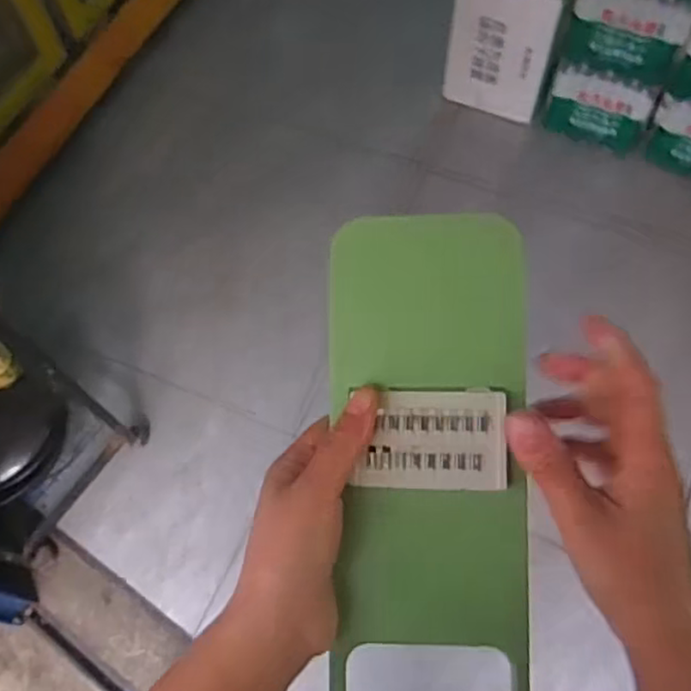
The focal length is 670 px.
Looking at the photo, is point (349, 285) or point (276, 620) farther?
point (349, 285)

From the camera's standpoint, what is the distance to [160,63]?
5.987 ft

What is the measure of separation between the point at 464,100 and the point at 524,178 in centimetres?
25.7

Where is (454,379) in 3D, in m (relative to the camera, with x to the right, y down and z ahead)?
(0.058, 0.019, 0.357)

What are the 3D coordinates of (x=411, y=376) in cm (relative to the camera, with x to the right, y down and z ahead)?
(3.6, 1.7, 36.0)

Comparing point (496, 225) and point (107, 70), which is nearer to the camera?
point (496, 225)

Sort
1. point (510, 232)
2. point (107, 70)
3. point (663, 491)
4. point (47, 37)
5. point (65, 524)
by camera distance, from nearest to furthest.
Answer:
point (663, 491), point (510, 232), point (65, 524), point (47, 37), point (107, 70)

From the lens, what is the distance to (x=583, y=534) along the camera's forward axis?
307 mm

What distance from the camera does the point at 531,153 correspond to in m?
1.805

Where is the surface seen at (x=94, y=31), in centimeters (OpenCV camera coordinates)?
(-60.9, -76.4, 168.6)

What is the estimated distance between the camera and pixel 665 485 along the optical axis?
30.4 centimetres

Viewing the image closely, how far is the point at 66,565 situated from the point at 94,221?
2.475 feet

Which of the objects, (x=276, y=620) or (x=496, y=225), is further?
(x=496, y=225)

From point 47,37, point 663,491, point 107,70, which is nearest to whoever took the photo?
point 663,491

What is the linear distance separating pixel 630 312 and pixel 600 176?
37.0 centimetres

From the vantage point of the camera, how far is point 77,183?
159.5cm

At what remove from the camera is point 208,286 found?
159.5 centimetres

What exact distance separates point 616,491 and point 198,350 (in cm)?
135.3

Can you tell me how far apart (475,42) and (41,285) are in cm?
115.7

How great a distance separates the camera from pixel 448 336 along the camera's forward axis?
0.358m

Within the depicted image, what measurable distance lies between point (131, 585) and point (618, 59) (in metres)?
1.536

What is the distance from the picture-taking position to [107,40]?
1.734 meters

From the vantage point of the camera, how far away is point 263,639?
0.995 ft
